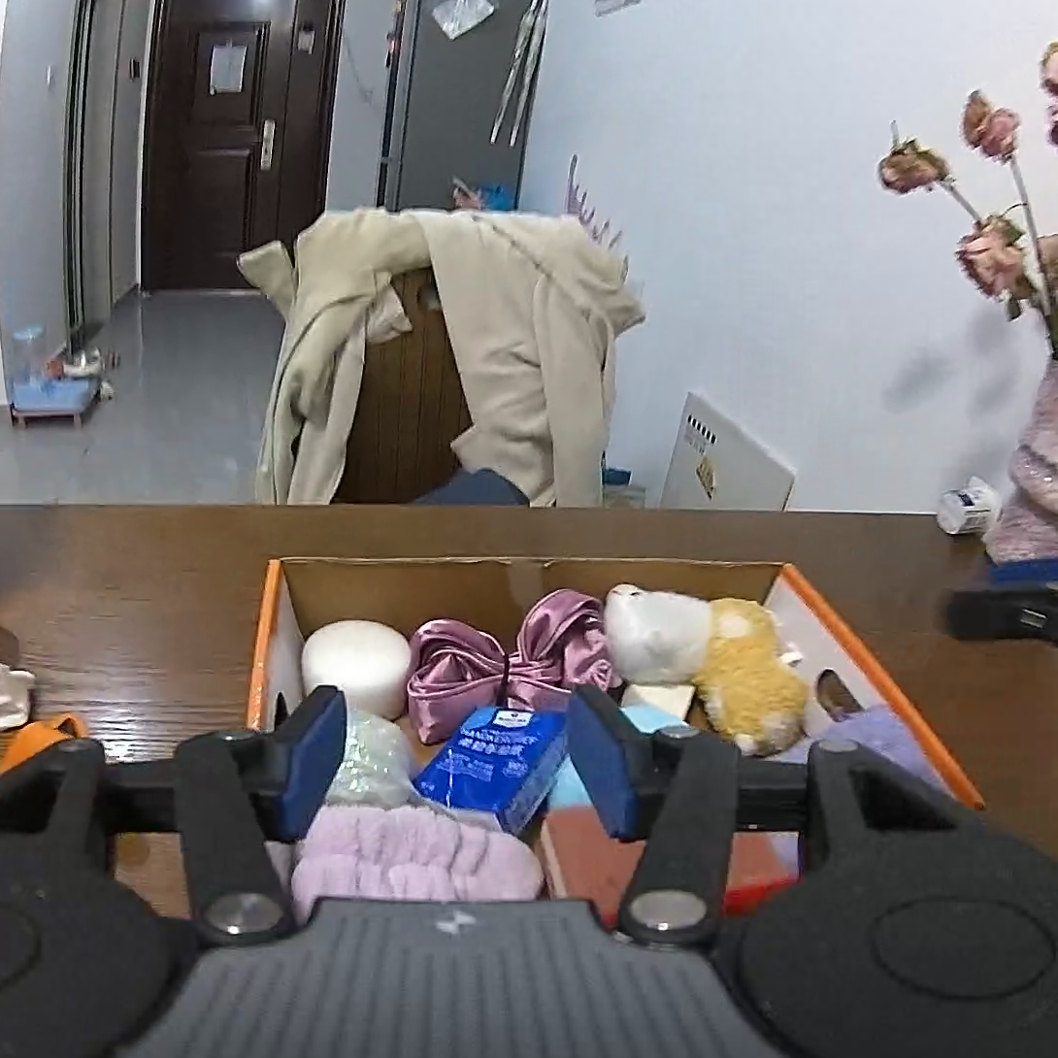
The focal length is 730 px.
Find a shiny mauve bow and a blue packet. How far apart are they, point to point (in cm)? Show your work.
Shiny mauve bow: pixel (464, 671), depth ≈ 38.9 cm
Blue packet: pixel (497, 767), depth ≈ 32.2 cm
Offset across the image ≈ 3.6 cm
Depth offset = 38.9 - 32.2 = 6.7 cm
Distance = √(offset across the image² + depth offset²) = √(3.6² + 6.7²) = 7.6 cm
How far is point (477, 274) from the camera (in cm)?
102.5
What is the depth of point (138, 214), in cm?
395.7
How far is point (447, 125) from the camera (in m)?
2.57
